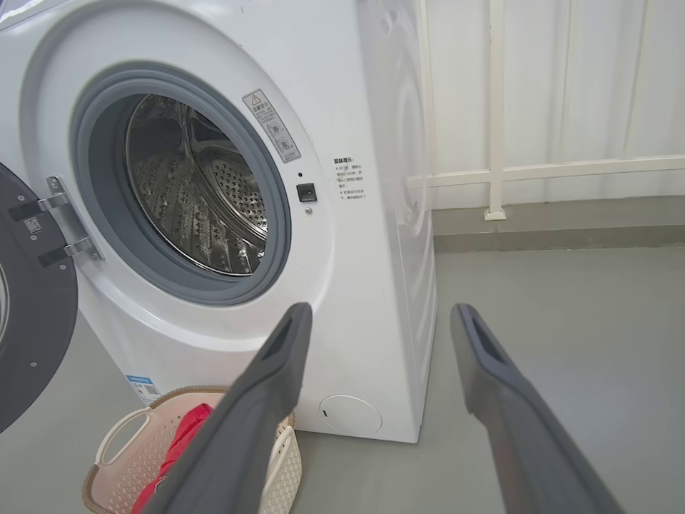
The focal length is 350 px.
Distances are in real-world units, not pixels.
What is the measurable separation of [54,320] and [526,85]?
3.985ft

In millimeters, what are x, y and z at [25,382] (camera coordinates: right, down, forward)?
(-447, 177, 509)

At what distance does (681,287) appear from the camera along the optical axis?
2.558ft

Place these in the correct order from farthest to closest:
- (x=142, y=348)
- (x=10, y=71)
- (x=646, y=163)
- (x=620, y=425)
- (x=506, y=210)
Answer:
1. (x=506, y=210)
2. (x=646, y=163)
3. (x=142, y=348)
4. (x=620, y=425)
5. (x=10, y=71)

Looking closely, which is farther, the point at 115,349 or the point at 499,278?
the point at 499,278

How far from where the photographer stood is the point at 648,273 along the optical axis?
2.795 feet

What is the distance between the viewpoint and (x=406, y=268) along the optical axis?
47.6 cm

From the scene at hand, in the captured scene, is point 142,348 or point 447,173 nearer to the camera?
point 142,348

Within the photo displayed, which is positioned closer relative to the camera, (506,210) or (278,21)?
(278,21)

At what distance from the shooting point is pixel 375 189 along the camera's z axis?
0.374m

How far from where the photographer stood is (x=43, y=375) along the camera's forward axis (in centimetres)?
52.7

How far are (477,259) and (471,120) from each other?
43.4 centimetres

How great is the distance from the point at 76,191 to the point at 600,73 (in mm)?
1235

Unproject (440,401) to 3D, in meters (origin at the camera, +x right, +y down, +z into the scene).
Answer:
(0.185, 0.274, 0.651)

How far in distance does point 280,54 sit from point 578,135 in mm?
1023

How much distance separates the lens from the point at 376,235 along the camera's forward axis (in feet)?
1.307

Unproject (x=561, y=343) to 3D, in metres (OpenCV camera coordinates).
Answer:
(0.470, 0.185, 0.716)

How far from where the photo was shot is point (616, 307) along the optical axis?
77.4cm

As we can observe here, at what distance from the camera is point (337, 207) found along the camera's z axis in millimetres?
396

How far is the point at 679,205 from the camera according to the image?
39.17 inches

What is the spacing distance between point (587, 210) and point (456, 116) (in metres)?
0.534

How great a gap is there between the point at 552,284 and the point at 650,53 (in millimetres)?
670

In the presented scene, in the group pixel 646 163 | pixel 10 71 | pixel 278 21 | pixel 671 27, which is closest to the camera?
pixel 278 21
